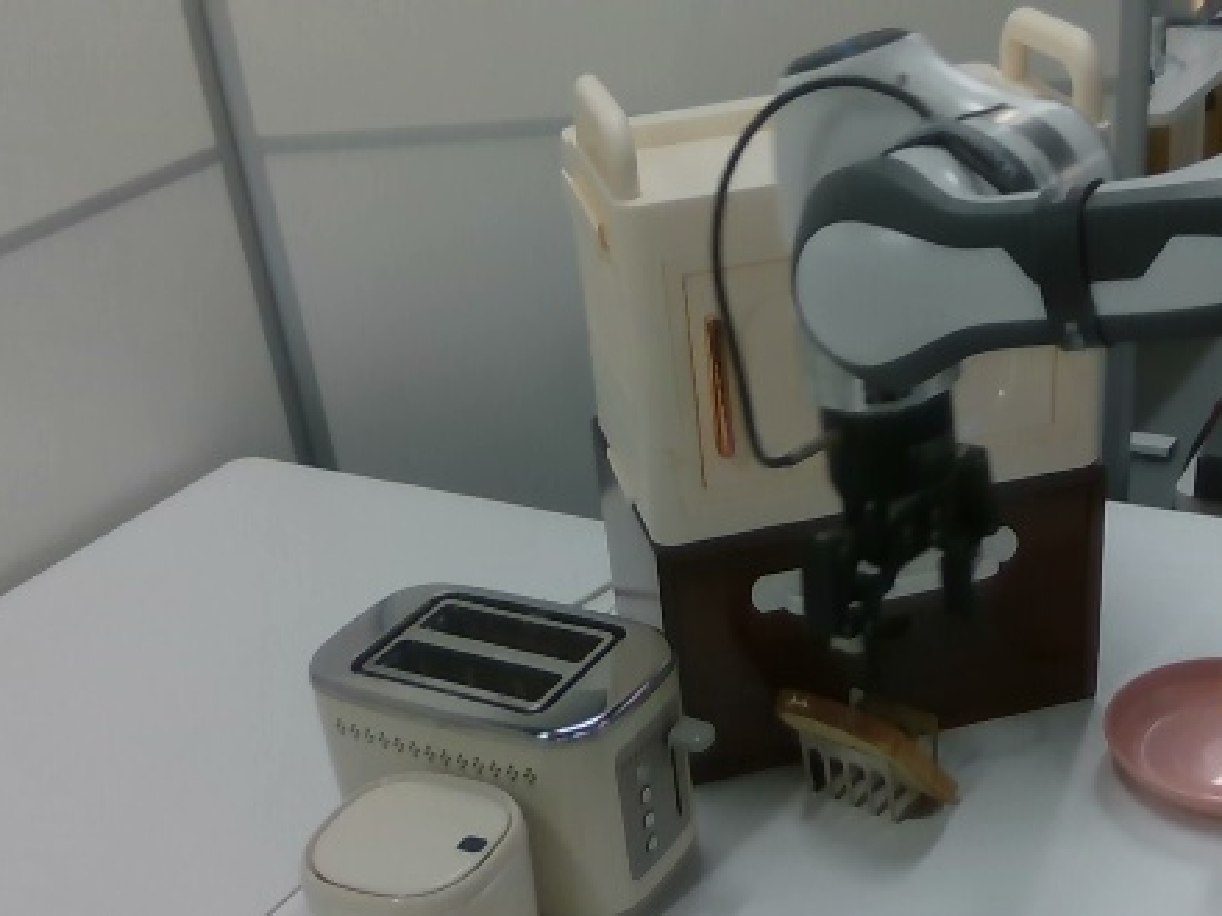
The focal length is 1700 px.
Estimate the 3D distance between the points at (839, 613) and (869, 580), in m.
0.031
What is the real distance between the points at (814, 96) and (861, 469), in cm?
20.1
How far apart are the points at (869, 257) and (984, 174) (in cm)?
7.1
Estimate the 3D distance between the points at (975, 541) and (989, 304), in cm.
30.6
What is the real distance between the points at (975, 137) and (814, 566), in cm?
25.9
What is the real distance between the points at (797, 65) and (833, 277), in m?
0.152
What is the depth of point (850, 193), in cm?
74.4
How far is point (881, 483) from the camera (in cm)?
92.9
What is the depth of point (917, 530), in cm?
97.5
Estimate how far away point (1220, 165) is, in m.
0.664
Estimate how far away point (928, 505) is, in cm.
97.1
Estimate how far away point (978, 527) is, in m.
1.024
